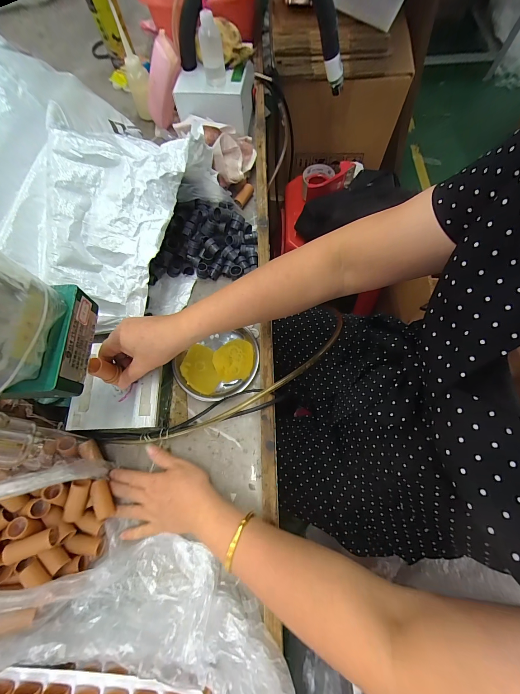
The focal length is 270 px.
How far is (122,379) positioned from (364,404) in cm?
32.0

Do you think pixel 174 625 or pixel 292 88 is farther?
pixel 292 88

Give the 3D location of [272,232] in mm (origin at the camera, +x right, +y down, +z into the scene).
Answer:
(52, -461, 1096)

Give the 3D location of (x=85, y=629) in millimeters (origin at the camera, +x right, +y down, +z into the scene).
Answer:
(-197, 319, 308)

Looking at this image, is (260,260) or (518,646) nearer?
(518,646)

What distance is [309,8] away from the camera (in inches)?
23.06

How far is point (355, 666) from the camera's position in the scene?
0.213 m

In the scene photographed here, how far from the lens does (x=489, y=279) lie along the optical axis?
0.626ft

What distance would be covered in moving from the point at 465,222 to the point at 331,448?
36.0 centimetres

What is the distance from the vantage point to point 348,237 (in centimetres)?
30.9

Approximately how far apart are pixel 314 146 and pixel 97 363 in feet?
2.719

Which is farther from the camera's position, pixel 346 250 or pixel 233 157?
pixel 233 157

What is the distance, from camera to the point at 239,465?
37.8 centimetres

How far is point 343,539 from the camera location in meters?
0.411

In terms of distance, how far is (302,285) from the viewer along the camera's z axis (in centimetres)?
32.6

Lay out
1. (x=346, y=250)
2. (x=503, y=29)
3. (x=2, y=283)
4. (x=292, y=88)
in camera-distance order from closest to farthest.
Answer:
(x=2, y=283) → (x=346, y=250) → (x=292, y=88) → (x=503, y=29)

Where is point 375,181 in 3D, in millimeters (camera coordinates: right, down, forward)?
(251, -360, 594)

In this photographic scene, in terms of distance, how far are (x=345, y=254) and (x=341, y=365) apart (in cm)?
21.8

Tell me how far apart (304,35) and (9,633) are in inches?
42.74

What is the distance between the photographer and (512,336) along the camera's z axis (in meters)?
0.179

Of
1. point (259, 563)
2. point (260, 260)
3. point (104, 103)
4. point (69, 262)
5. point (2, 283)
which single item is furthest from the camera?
point (104, 103)

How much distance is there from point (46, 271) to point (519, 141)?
51.3 centimetres

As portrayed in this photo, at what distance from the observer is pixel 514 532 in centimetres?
15.2
